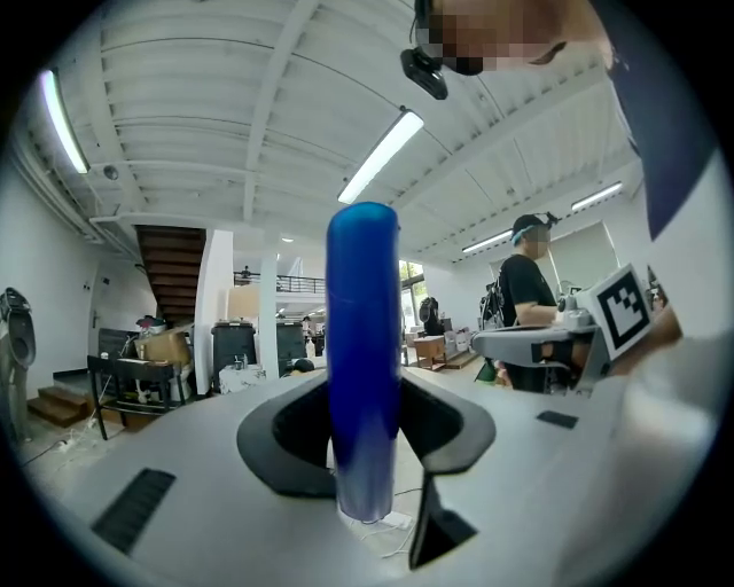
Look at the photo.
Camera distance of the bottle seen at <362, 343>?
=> ~0.06 metres
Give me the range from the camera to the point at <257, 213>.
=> ~2.13 metres
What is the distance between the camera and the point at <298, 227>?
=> ~2.50 metres
